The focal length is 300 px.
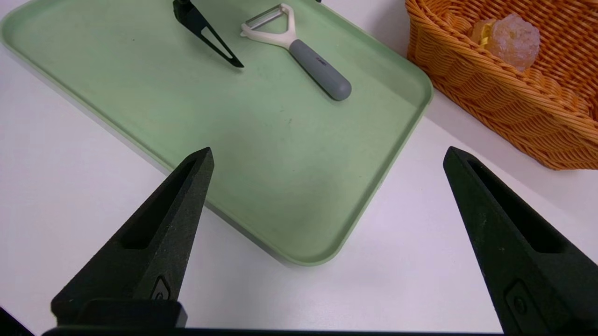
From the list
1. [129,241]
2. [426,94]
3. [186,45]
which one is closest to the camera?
[129,241]

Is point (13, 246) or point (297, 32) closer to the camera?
point (13, 246)

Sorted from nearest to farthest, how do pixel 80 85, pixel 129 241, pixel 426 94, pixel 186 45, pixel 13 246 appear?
pixel 129 241 → pixel 13 246 → pixel 80 85 → pixel 186 45 → pixel 426 94

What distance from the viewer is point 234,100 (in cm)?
30.6

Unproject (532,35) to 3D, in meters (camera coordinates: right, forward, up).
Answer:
(0.245, 0.318, 0.144)

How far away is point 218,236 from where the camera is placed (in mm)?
255

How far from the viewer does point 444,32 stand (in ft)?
0.901

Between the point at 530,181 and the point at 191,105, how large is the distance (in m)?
0.372

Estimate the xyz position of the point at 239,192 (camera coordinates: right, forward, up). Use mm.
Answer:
(-55, 271, -20)

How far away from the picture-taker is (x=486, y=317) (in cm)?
26.8

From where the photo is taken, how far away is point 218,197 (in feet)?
0.872

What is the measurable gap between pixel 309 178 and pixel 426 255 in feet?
0.430

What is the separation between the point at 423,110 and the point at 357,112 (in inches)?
2.93

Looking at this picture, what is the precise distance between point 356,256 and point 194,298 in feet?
0.454

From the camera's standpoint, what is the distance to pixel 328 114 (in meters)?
0.319

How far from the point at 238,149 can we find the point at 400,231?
17.1 cm

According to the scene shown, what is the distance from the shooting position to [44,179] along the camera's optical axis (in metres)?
0.249

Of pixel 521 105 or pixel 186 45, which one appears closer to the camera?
pixel 521 105

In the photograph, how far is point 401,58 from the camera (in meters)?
0.354

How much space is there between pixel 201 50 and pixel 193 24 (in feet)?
0.267

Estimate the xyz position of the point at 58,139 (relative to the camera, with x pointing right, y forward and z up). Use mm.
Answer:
(-213, 263, 27)

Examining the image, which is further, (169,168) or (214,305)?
(169,168)

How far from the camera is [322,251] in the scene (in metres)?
0.263
